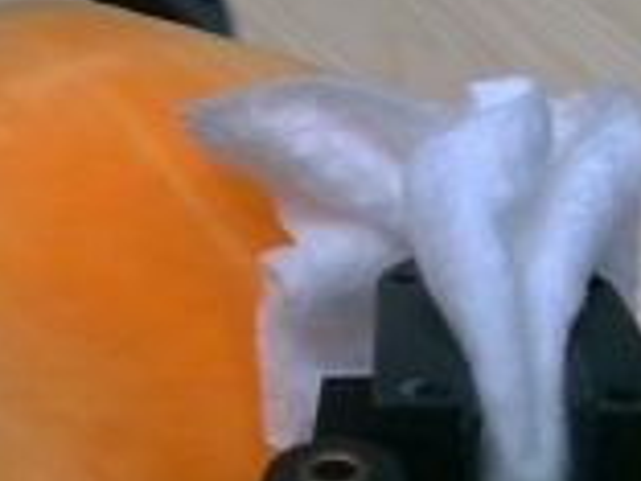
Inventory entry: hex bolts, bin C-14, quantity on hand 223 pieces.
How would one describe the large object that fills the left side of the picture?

A smooth, rounded orange object

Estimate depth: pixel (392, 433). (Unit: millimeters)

73 millimeters.

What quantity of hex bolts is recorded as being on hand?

223 pieces

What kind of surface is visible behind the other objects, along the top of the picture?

A light surface with a wood-grain appearance is behind the other objects.

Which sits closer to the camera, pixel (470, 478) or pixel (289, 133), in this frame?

Pixel (470, 478).

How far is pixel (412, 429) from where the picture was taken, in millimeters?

73 millimeters.

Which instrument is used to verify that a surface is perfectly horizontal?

A spirit level

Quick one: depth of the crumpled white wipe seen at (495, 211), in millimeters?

91 millimeters.

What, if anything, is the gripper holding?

The gripper is holding a crumpled piece of soft white material, such as a wipe or tissue.

